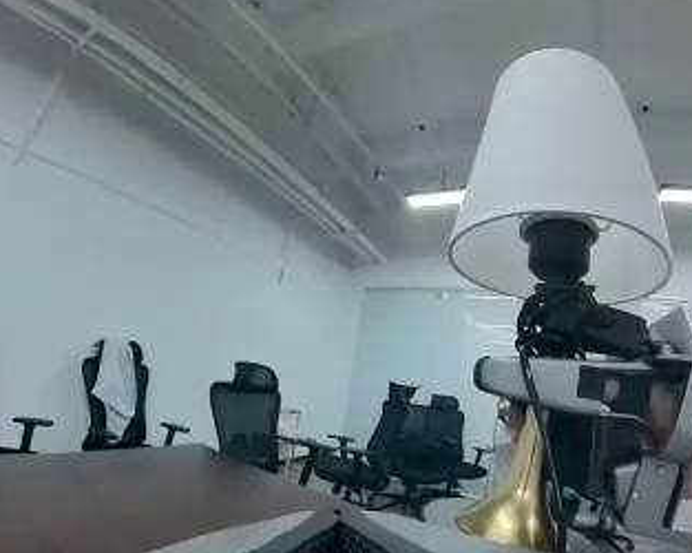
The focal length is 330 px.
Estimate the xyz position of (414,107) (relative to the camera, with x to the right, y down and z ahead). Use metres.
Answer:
(0.672, -1.692, 3.244)

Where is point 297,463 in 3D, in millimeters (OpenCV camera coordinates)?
(-543, 2067, 3305)

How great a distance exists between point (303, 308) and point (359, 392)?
1314 millimetres

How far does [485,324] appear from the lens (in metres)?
3.602

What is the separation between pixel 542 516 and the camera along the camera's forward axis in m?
0.146

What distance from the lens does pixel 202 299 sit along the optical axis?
261.4 centimetres

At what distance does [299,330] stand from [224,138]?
6.822 ft

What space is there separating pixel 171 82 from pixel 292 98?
1.318 metres

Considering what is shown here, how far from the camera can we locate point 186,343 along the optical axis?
2430 mm

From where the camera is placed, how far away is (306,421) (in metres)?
3.526

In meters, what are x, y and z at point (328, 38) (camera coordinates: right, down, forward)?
(-0.131, -2.007, 2.625)

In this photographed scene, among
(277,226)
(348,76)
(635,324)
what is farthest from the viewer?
(277,226)

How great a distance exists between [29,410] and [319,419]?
2.981 meters

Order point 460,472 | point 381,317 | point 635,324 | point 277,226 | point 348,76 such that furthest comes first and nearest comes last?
point 381,317
point 277,226
point 348,76
point 460,472
point 635,324

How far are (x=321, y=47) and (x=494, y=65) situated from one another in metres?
1.433

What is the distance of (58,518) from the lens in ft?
1.415

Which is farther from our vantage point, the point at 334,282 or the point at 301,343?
the point at 334,282

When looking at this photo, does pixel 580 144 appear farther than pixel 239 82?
No

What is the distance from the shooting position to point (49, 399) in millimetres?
1512

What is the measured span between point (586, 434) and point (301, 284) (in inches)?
143.28

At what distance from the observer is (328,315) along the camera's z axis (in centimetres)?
414.4

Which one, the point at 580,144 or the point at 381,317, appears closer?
the point at 580,144

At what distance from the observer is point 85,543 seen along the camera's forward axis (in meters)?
0.390
